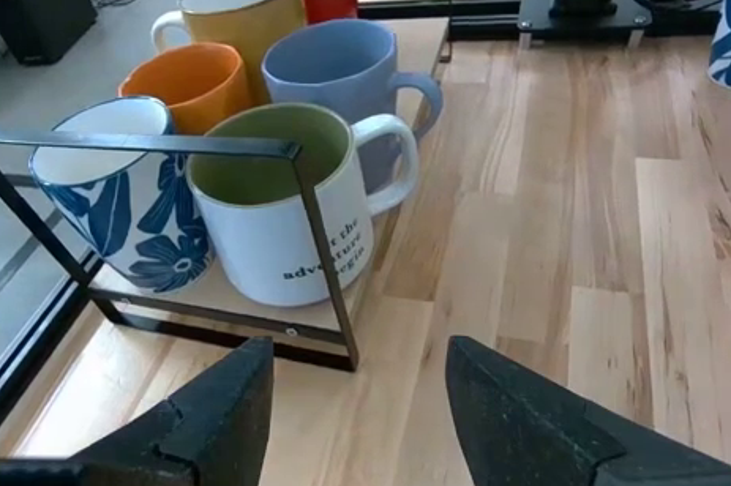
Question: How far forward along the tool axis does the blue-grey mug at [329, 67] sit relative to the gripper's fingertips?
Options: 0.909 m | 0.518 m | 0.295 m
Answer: 0.295 m

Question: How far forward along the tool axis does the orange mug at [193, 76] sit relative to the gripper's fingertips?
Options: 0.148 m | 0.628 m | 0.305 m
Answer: 0.305 m

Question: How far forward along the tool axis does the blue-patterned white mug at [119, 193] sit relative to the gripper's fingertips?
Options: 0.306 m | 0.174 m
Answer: 0.174 m

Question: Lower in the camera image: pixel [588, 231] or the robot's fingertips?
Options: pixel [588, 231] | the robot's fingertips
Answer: the robot's fingertips

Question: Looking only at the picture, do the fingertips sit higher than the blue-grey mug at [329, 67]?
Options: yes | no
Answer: no

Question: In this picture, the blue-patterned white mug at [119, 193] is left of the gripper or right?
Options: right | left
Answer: left

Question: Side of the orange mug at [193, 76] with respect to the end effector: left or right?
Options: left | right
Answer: left

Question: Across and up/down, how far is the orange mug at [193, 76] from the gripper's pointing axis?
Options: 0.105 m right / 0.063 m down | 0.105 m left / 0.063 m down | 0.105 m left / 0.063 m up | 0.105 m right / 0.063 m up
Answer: 0.105 m left / 0.063 m up

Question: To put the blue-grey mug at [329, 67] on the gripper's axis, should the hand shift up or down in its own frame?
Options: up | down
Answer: up

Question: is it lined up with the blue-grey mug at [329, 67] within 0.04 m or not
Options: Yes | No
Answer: No

